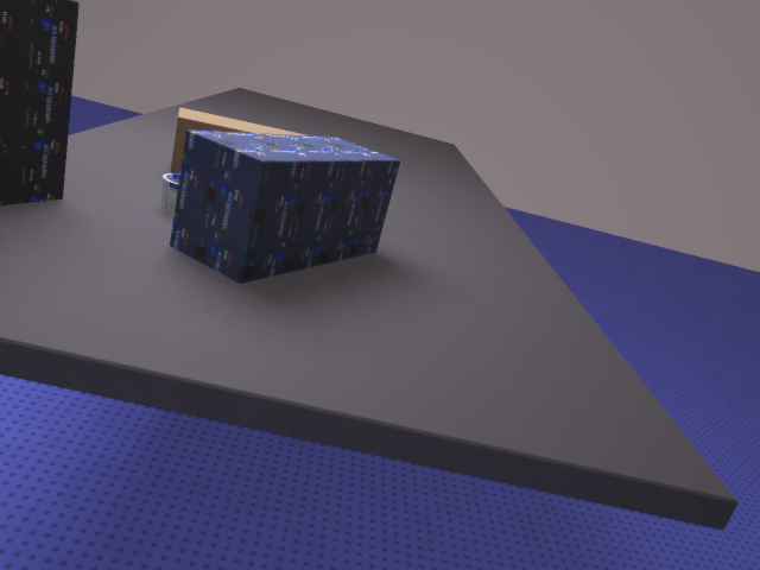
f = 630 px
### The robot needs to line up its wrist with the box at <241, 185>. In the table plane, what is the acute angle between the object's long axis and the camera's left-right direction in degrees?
57°.

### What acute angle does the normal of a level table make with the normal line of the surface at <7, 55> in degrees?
90°.

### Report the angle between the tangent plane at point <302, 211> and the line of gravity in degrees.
0°.

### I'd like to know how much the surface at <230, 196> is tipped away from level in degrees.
90°.

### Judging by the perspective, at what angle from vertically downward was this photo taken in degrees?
70°.

